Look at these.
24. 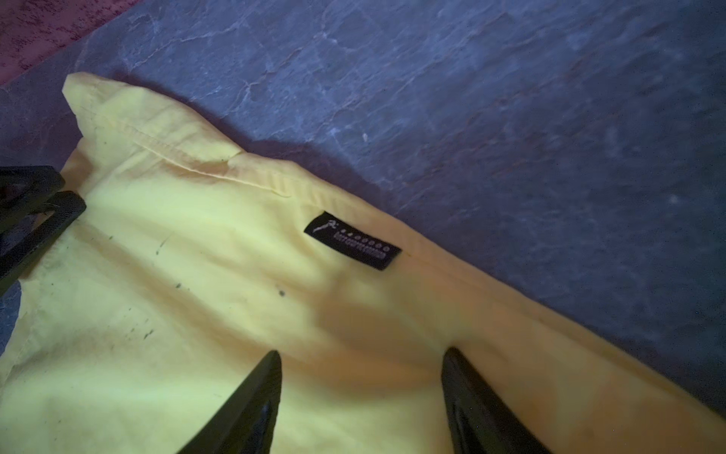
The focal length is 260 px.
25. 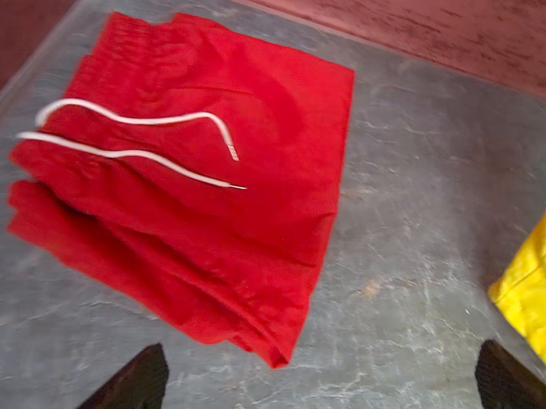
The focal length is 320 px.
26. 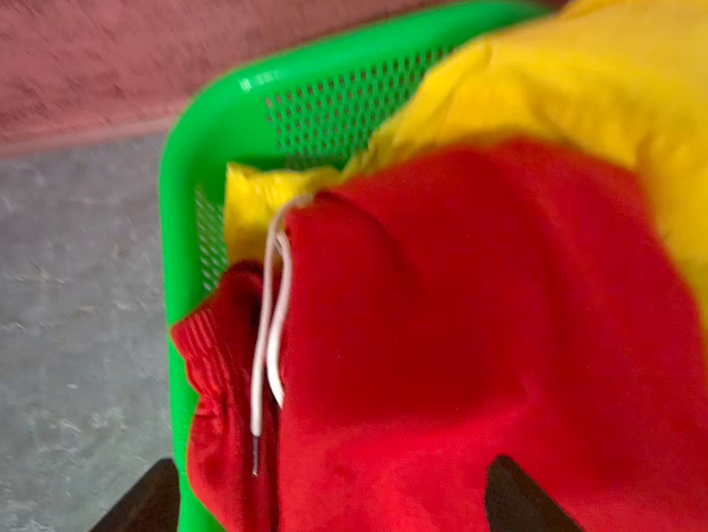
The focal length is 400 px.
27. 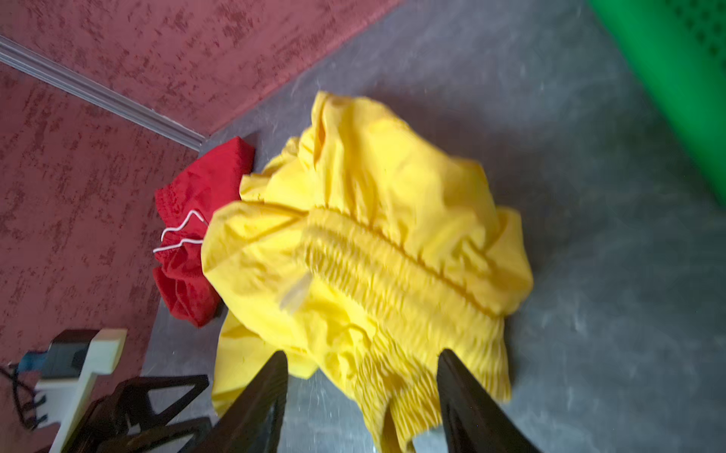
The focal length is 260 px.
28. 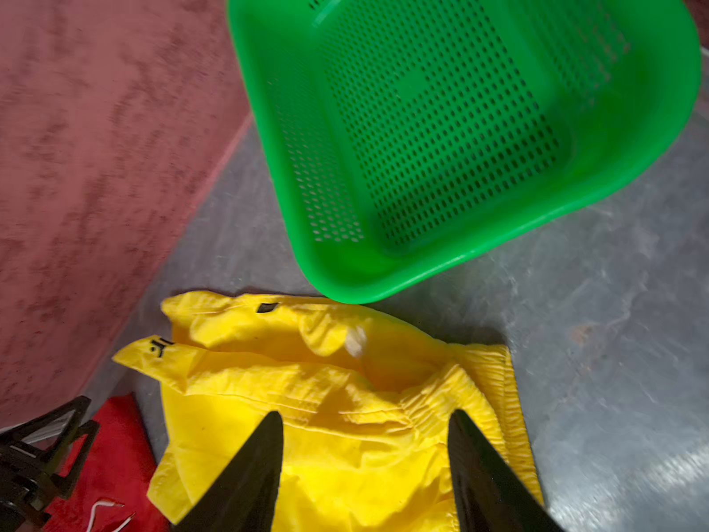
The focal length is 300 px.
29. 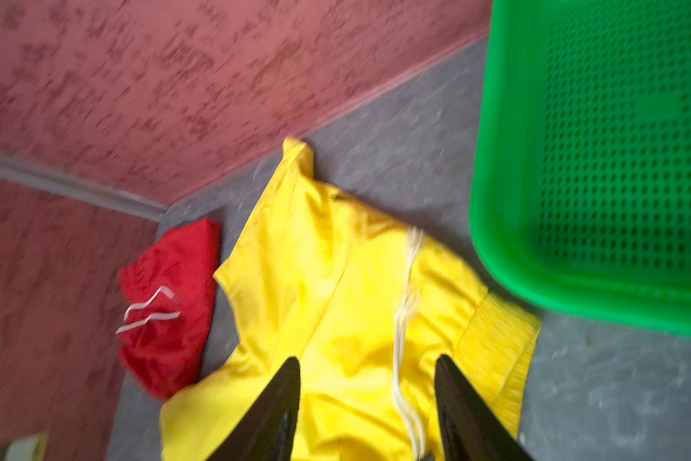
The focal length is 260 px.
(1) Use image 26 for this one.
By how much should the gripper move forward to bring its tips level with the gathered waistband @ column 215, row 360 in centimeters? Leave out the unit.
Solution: 8.7
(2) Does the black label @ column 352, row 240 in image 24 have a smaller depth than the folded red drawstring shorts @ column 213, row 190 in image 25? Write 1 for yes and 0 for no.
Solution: 1
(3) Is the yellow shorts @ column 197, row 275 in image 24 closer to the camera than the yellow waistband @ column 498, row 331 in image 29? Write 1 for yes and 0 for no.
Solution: 1
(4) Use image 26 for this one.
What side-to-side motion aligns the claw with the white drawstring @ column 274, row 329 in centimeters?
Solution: left: 2.4
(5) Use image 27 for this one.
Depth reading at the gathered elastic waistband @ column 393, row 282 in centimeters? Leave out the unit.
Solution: 17.2
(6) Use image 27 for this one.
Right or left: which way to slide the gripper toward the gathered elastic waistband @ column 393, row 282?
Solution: right
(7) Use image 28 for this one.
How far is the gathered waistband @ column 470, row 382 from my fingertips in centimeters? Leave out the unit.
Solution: 13.3
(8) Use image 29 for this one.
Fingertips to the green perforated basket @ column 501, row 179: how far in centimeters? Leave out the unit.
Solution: 19.1
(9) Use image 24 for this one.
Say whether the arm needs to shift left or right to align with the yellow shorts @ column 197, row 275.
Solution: left
